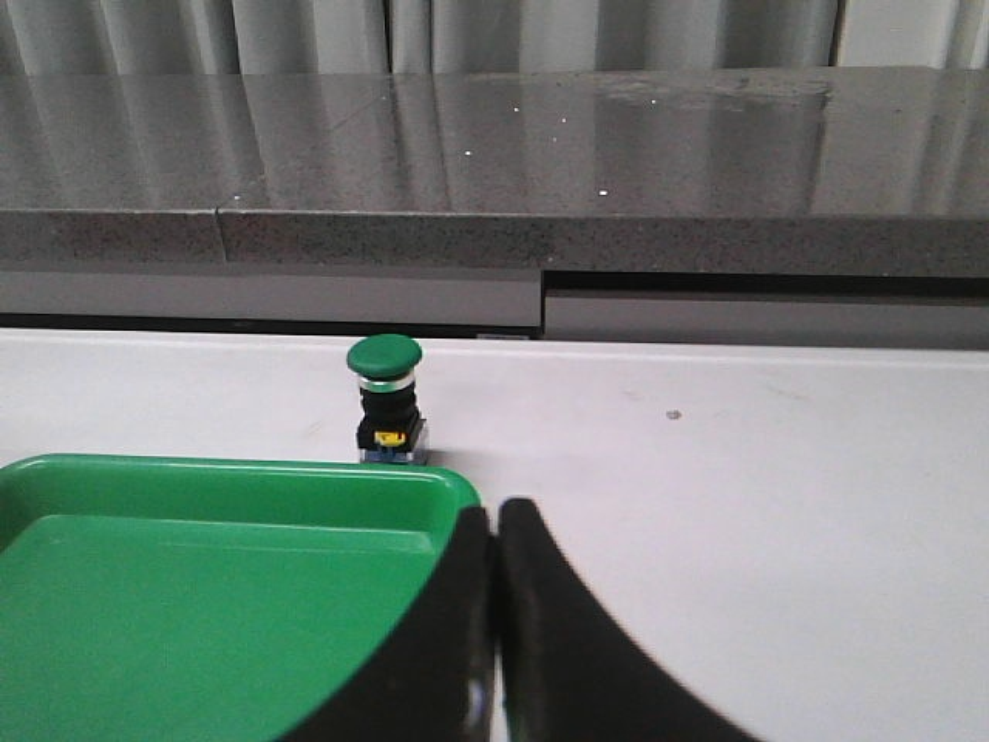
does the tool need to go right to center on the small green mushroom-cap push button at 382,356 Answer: nope
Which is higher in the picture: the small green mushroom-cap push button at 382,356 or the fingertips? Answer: the small green mushroom-cap push button at 382,356
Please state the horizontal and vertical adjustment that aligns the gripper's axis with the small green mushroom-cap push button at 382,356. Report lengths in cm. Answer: left 6 / down 6
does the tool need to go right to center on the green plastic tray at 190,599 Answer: nope
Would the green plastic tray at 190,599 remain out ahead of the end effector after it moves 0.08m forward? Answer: yep
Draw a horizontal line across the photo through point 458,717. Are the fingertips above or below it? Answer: above
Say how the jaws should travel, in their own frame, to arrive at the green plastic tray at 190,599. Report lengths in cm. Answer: left 14 / down 15 / forward 18
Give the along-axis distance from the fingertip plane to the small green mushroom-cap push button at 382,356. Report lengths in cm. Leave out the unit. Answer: 26
